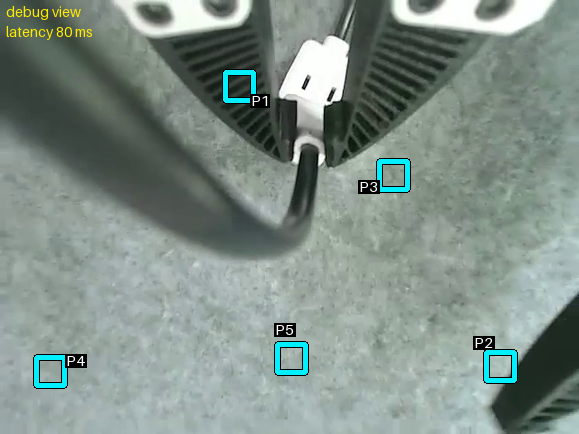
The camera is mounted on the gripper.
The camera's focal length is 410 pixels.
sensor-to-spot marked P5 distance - 23.1 centimetres.
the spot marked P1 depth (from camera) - 9.8 centimetres.
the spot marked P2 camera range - 23.6 centimetres.
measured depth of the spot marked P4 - 22.9 centimetres.
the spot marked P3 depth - 20.6 centimetres.
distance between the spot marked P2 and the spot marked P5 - 12.0 centimetres.
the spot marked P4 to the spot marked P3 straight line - 21.6 centimetres.
